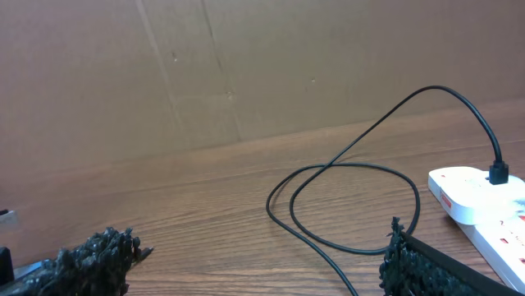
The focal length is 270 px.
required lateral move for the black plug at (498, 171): right
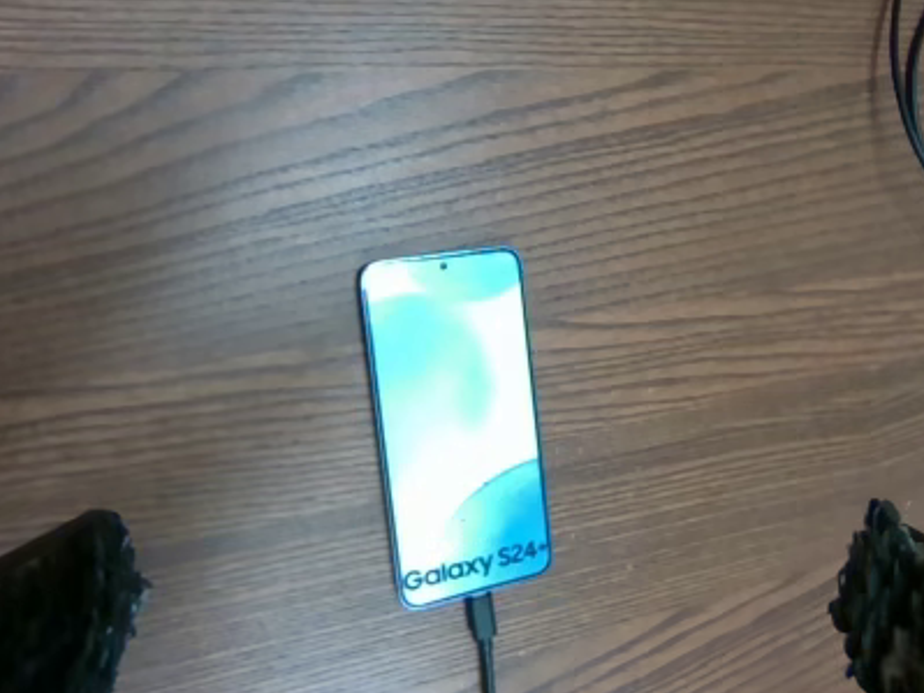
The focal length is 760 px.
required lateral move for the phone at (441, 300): left
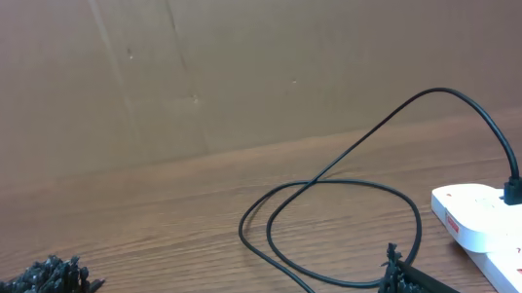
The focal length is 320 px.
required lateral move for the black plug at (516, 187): right
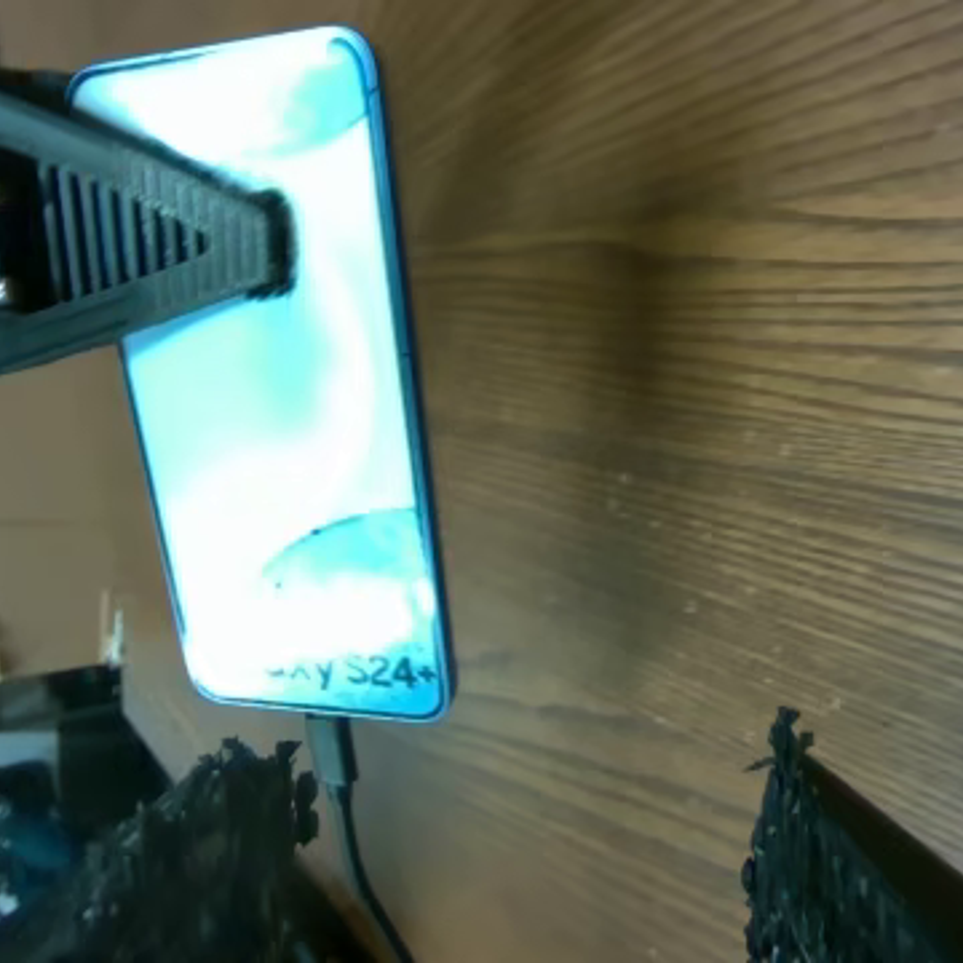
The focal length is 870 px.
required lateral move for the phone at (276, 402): left
